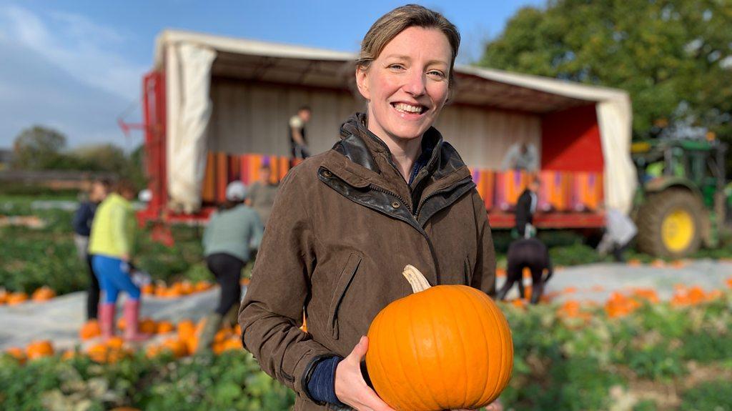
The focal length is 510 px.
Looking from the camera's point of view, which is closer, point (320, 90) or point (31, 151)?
point (320, 90)

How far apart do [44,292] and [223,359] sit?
166 inches

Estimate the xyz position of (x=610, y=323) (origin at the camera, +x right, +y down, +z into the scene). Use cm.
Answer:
(215, 104, 452)

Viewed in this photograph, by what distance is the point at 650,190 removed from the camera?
34.2ft

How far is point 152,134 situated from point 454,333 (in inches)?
328

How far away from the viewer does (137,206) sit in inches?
940

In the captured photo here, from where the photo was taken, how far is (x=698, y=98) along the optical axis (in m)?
20.6

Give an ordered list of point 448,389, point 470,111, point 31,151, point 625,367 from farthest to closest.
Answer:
point 31,151 > point 470,111 > point 625,367 > point 448,389

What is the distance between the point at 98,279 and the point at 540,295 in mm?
4692

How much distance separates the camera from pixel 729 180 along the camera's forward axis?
25.9 m

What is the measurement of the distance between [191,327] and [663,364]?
396 cm

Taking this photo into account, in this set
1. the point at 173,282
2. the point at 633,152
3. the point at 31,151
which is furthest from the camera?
the point at 31,151

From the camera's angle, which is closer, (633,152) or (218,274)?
(218,274)

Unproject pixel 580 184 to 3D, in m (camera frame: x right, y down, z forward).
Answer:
(4.45, -0.45, 10.70)

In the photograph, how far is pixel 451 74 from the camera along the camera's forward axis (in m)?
1.40

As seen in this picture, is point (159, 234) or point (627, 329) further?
point (159, 234)

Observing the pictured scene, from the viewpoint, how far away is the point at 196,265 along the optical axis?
814 cm

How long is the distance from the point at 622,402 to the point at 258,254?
2.98 meters

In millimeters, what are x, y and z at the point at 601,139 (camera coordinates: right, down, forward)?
(5031, -1420, 10984)

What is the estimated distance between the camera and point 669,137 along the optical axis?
21.8m

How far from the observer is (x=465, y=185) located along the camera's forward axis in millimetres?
1408

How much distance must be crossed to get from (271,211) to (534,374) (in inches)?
129

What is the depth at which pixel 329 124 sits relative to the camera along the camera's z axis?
40.2 ft
